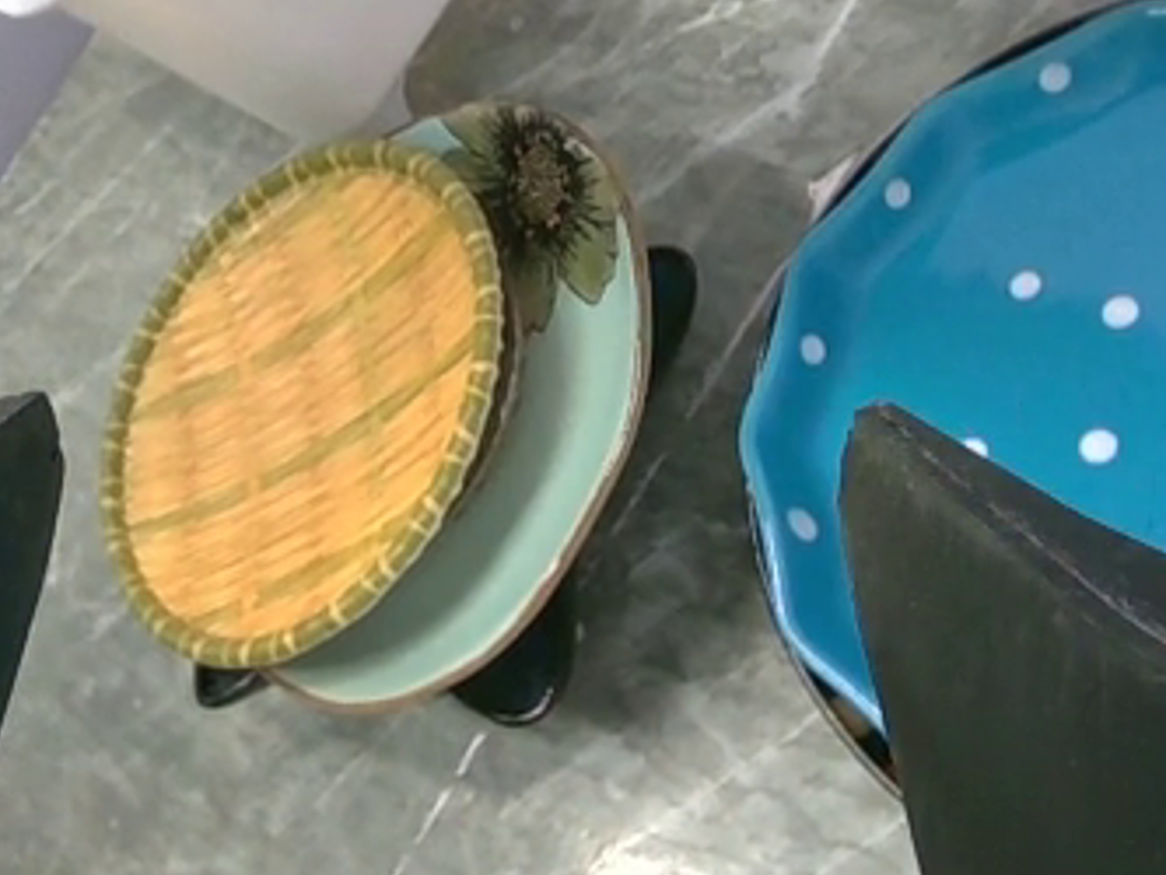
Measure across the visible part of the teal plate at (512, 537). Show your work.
Real size ~ 14.5 cm
Edge pixels: (362, 709), (645, 292)
Size in pixels = sqrt((645 - 362)**2 + (709 - 292)**2) = 504 px
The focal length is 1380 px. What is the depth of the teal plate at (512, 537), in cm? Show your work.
Distance = focal length * real size / size in pixels = 1380 * 14.5 / 504 = 39.7 cm
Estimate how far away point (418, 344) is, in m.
0.432
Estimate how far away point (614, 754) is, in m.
0.406
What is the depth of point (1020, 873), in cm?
9.7
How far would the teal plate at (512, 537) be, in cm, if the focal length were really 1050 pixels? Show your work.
Distance = focal length * real size / size in pixels = 1050 * 14.5 / 504 = 30.2 cm
